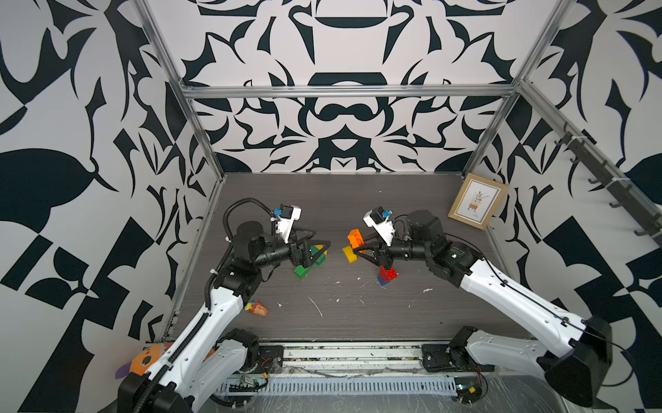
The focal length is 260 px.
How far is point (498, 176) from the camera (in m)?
1.05
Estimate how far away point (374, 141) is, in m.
1.14
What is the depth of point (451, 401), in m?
0.70
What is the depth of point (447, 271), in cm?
52.9
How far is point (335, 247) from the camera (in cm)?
97.5
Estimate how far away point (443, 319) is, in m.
0.83
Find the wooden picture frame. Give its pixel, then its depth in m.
(477, 199), 1.018 m
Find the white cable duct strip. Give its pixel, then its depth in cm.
(360, 386), 72.0 cm
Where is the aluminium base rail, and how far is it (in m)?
(259, 360), 0.746 m
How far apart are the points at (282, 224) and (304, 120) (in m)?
0.58
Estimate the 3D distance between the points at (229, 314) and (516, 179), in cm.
104.3
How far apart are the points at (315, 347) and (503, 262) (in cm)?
77.2
